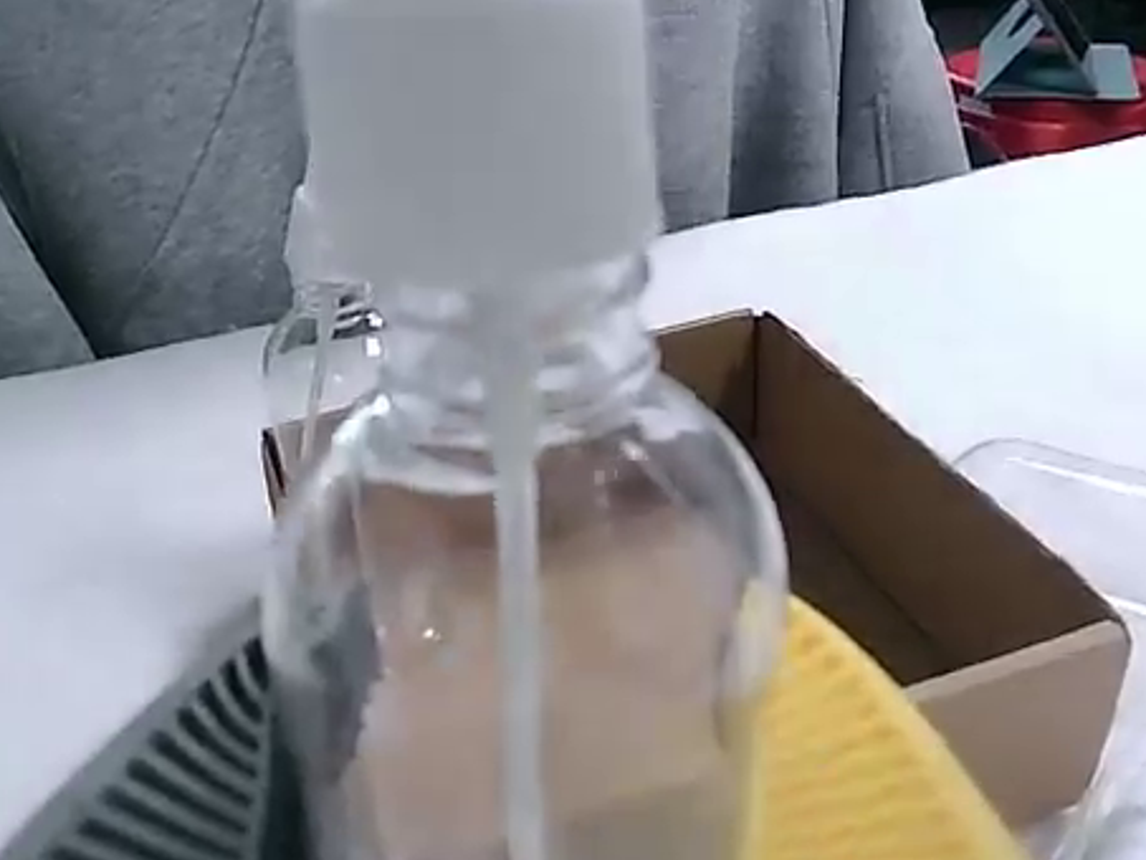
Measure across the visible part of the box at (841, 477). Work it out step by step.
Physical size ≈ 15.1 cm
Opposite edges: (702, 325), (1098, 758)
Size in pixels = √((1098 - 702)² + (758 - 325)²) = 587 px
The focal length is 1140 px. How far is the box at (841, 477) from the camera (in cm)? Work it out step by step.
Depth = focal length × physical size / size in pixels = 1140 × 15.1 / 587 = 29.3 cm
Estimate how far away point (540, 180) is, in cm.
7.7
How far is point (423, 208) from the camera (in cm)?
7.7
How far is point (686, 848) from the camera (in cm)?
9.2
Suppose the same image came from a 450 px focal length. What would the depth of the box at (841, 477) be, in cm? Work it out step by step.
Depth = focal length × physical size / size in pixels = 450 × 15.1 / 587 = 11.6 cm
